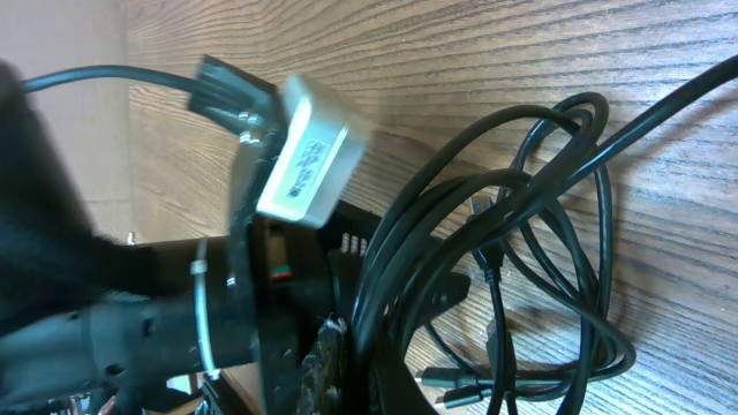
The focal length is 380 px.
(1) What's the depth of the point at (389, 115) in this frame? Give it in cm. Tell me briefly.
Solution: Its depth is about 25 centimetres.
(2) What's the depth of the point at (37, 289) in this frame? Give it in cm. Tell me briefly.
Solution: Its depth is about 11 centimetres.
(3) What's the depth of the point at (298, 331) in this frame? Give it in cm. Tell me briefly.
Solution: Its depth is about 13 centimetres.
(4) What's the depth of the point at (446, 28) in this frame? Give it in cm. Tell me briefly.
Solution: Its depth is about 22 centimetres.
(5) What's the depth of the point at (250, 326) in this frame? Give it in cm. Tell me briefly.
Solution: Its depth is about 14 centimetres.
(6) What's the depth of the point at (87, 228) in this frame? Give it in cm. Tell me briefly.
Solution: Its depth is about 12 centimetres.
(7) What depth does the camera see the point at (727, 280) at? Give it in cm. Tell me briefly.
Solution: Somewhere near 14 centimetres.
